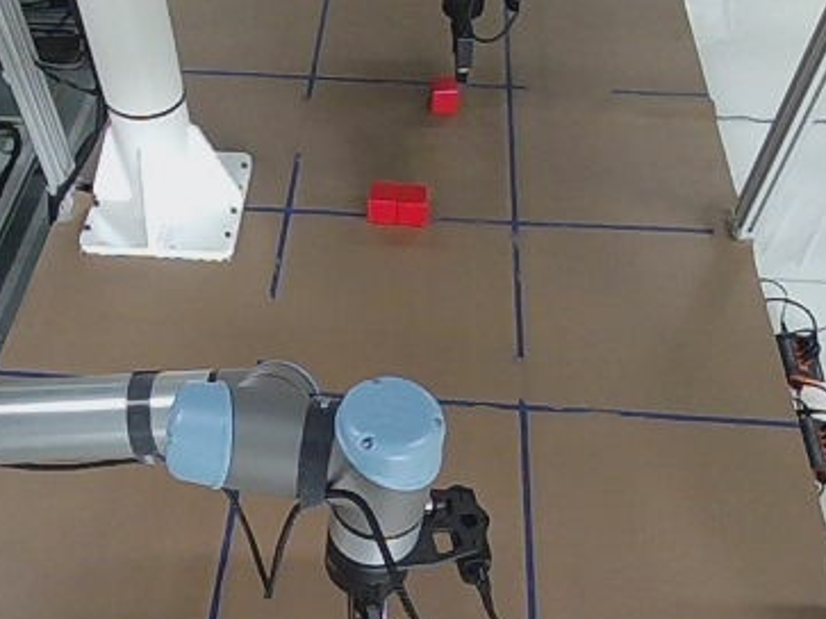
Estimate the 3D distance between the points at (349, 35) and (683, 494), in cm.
121.9
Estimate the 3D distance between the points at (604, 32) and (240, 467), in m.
1.62
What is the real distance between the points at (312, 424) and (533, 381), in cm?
74.3
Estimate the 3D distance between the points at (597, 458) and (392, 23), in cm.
116.4
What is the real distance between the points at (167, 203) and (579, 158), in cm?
76.0
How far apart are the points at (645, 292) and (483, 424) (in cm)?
38.8
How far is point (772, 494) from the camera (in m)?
1.15
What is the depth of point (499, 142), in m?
1.59
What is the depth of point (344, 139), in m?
1.60
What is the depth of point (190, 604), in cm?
106.2
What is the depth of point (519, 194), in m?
1.51
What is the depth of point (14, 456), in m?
0.73
